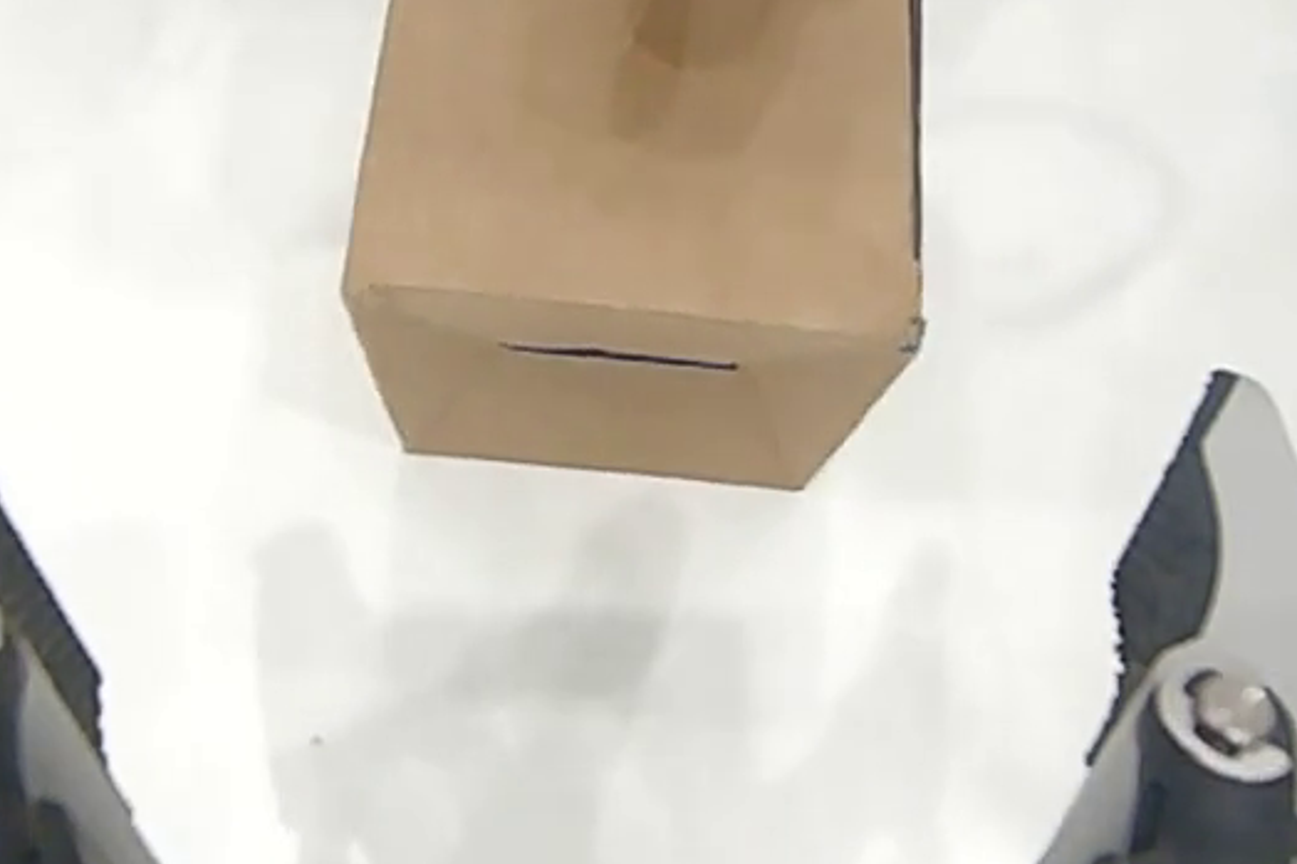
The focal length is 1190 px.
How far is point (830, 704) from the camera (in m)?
0.222
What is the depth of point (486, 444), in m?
0.228
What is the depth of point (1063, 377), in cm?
25.1
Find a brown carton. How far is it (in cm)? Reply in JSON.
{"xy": [637, 199], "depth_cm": 17.0}
